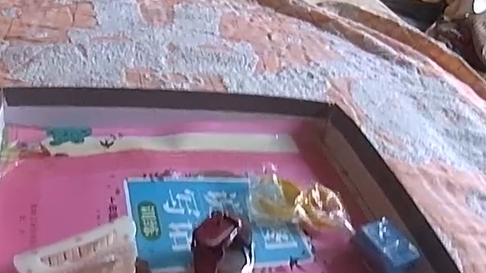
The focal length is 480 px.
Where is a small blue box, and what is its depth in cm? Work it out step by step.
Position in the image: (386, 249)
Opposite edges: (362, 226), (407, 271)
Span in pixels = √((407 - 362)² + (271 - 226)²) = 64 px
True span ≈ 4.4 cm
Distance from the camera = focal length × true span / span in pixels = 480 × 4.4 / 64 = 33.0 cm
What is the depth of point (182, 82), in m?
0.48
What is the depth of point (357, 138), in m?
0.41
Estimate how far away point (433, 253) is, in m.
0.32
